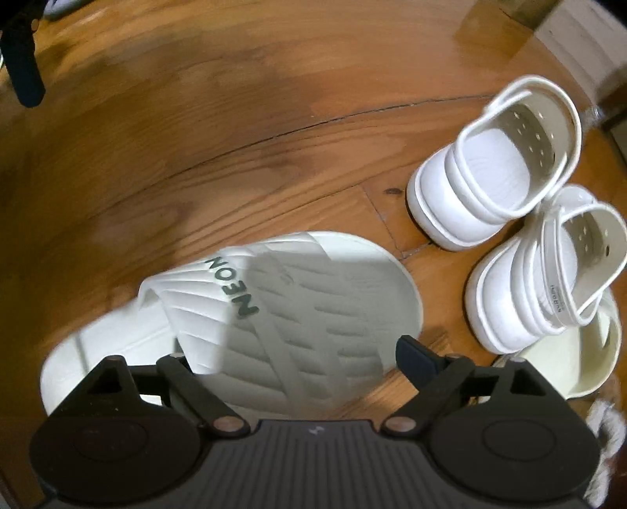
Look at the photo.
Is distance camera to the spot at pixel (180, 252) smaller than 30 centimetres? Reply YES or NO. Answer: YES
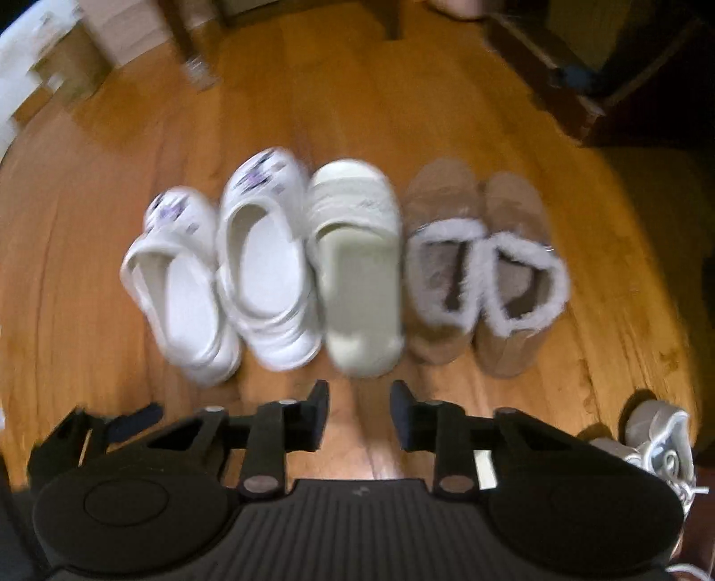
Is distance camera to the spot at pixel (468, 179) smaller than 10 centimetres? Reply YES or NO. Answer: NO
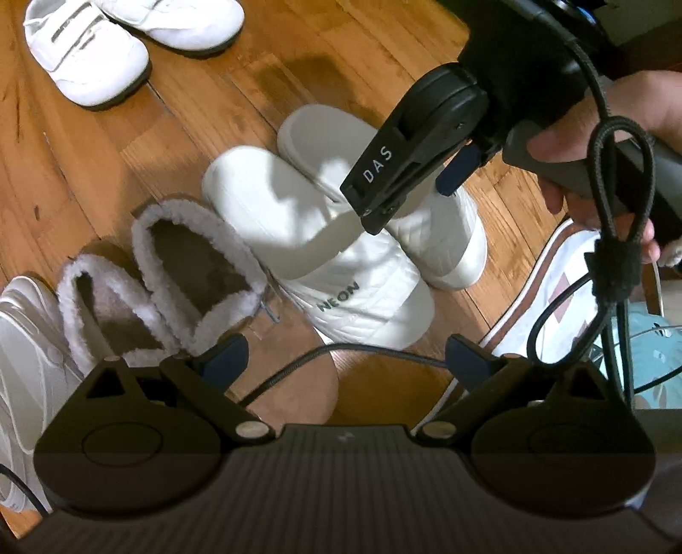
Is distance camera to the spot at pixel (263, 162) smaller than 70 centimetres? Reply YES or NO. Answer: YES
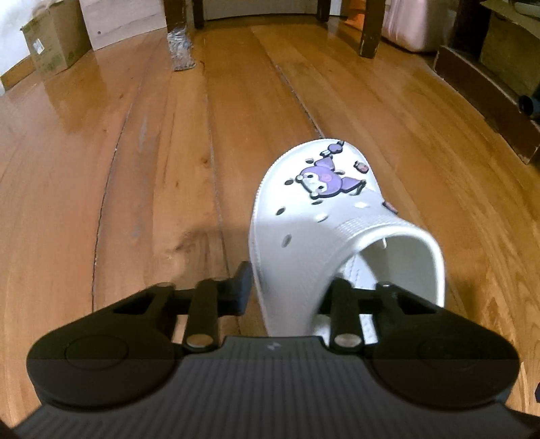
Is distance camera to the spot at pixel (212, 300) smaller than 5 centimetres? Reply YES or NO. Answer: NO
